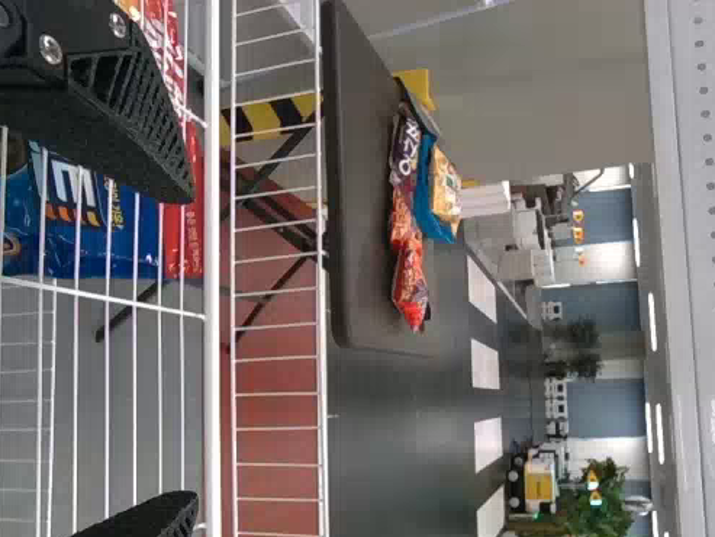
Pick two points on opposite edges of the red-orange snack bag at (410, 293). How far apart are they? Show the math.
Actual span ≈ 22.3 cm
Edges: (410, 238), (410, 327)
Span in pixels = 327 - 238 = 89 px
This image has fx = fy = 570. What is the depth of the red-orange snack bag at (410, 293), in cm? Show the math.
Distance from the camera = focal length × actual span / span in pixels = 570 × 22.3 / 89 = 142.8 cm
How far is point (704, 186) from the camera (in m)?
0.362
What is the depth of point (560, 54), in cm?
162.2
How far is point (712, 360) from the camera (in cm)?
35.4
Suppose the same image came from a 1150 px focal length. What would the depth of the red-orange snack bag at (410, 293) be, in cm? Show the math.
Distance from the camera = focal length × actual span / span in pixels = 1150 × 22.3 / 89 = 288.1 cm
